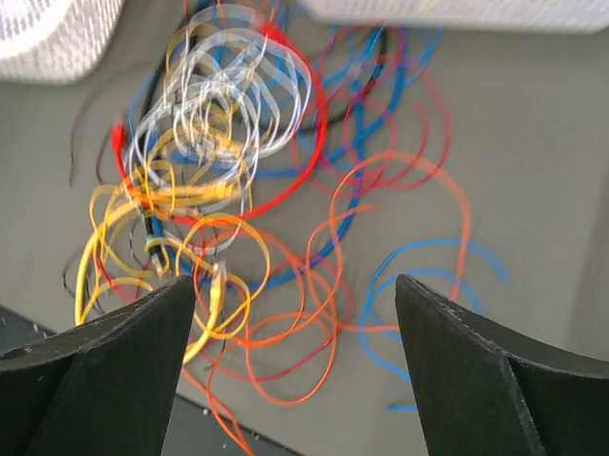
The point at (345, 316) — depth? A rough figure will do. 34 cm
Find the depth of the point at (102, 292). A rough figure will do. 38 cm
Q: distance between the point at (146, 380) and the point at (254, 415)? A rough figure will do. 26 cm
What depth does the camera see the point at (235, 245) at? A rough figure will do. 37 cm
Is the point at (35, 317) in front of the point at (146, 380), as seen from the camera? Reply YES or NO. NO
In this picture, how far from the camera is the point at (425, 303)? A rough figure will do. 11 cm
